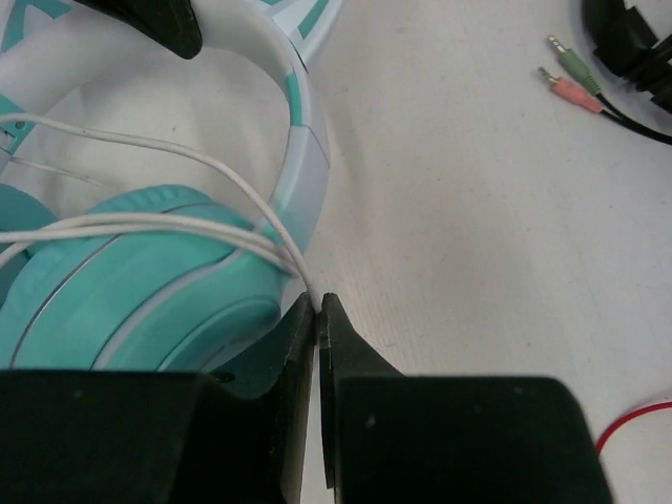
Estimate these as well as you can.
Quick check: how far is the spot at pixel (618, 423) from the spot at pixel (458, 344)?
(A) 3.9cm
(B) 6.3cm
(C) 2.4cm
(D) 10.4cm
D
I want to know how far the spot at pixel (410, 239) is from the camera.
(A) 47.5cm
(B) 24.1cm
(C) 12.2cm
B
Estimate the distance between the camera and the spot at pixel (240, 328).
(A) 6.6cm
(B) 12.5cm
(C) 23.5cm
B
